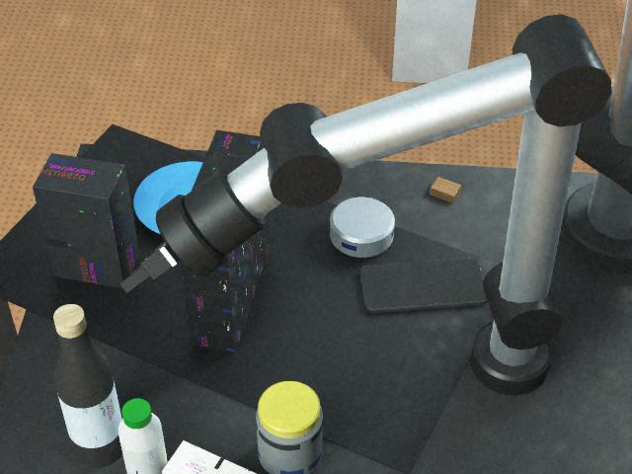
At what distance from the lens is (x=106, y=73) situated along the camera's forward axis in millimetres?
3036

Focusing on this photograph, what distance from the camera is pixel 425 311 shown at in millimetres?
1446

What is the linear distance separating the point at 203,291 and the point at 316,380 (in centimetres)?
17.4

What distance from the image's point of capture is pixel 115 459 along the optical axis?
129.3 centimetres

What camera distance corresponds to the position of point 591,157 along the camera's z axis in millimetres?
1423

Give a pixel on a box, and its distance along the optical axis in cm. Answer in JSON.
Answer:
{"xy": [87, 219], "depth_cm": 138.8}

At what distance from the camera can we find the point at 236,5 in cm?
324.6

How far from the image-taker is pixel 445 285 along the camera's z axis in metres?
1.465

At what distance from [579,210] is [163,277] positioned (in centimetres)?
55.1

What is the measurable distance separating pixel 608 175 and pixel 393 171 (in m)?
0.324

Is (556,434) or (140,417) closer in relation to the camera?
(140,417)

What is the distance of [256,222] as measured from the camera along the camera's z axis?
1126mm

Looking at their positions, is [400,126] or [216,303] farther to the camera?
[216,303]

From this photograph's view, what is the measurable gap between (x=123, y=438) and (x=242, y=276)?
25.2 cm

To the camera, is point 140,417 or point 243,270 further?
point 243,270

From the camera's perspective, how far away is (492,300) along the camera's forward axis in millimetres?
1298

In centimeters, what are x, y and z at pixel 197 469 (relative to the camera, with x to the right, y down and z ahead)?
(-12.7, 25.1, 124.7)

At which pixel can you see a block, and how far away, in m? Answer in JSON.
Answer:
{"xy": [445, 190], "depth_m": 1.578}

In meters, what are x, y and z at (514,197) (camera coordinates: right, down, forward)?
(0.202, -0.040, 1.174)
